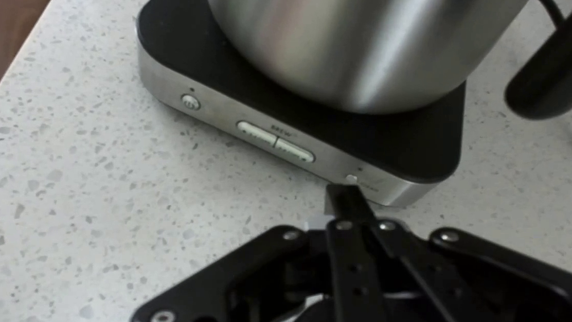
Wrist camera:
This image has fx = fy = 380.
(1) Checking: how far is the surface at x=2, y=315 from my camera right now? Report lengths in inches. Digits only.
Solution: 5.2
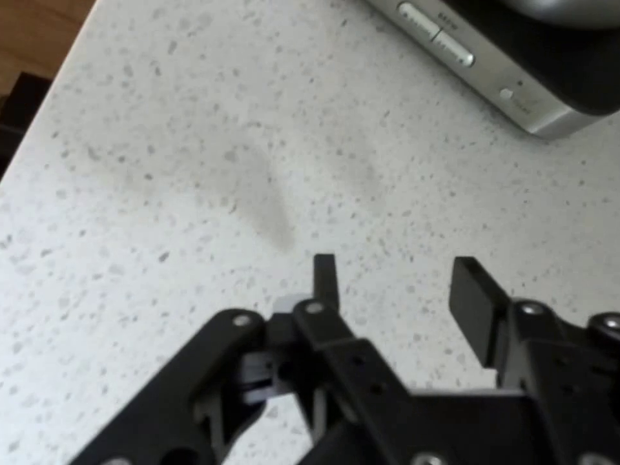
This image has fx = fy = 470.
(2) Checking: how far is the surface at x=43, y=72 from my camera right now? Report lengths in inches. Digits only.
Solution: 40.7
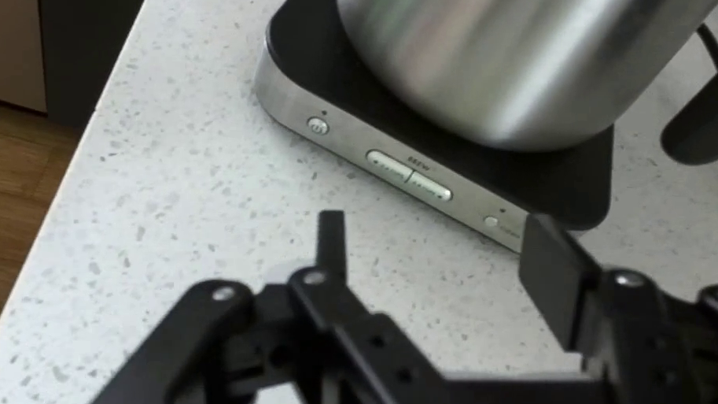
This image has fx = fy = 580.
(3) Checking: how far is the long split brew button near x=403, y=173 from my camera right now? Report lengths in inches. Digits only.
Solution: 9.9
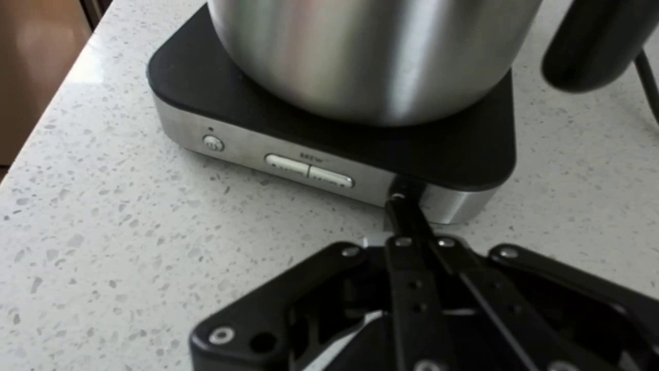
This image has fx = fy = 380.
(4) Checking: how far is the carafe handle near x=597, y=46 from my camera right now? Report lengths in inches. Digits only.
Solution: 3.9
